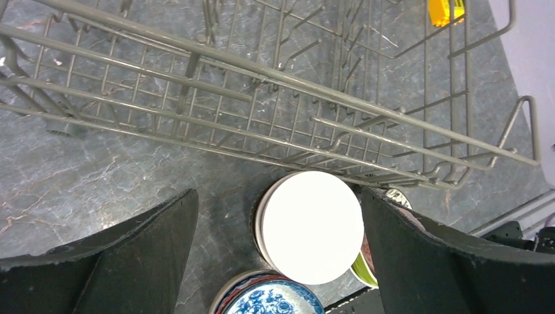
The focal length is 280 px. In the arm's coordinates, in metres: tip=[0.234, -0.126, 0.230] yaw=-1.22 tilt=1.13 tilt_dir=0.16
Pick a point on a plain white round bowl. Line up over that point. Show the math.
Plain white round bowl: at (311, 226)
Going straight down, the gripper lands at: (213, 207)
Gap right in the image ≈ 0.082 m
Gap up in the image ≈ -0.021 m
Image right, in the arm's axes = (cos(yaw), sin(yaw)) = (cos(-1.22), sin(-1.22)) = (0.344, -0.939)
Image up, in the arm's axes = (-sin(yaw), cos(yaw)) = (0.939, 0.344)
Move = gap right × image right + gap up × image up = 0.082 × (0.344, -0.939) + (-0.021) × (0.939, 0.344) = (0.008, -0.084) m
New position = tip + move = (0.234, -0.126) + (0.008, -0.084) = (0.242, -0.210) m
Distance to move = √(0.008² + (-0.084)²) = 0.084 m
Lined up before the move (within 0.02 m)? 0.084 ≥ 0.02, so no
